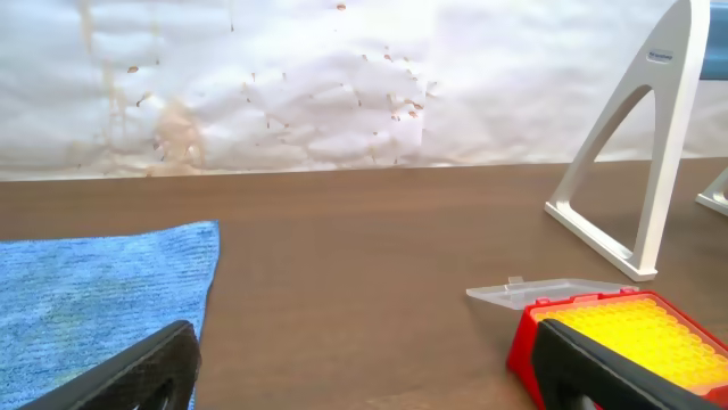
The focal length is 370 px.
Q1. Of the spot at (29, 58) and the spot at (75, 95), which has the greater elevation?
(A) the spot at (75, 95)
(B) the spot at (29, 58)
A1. B

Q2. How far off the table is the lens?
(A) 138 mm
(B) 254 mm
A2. B

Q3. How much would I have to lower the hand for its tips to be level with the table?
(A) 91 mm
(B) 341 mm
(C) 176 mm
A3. C

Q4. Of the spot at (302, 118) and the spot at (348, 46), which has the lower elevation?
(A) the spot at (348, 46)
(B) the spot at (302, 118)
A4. B

